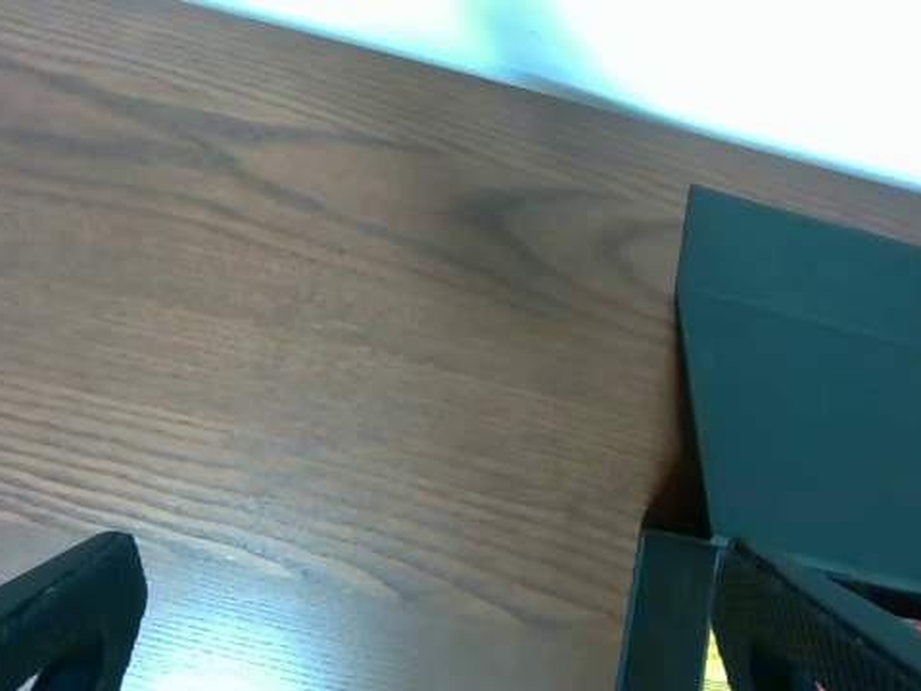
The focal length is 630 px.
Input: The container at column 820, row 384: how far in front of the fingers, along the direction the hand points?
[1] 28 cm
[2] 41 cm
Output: 1
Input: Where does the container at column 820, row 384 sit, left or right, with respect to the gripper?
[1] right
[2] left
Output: 1
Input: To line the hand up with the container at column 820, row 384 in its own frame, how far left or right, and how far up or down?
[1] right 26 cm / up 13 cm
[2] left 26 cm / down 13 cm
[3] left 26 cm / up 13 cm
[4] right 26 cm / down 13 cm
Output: 4
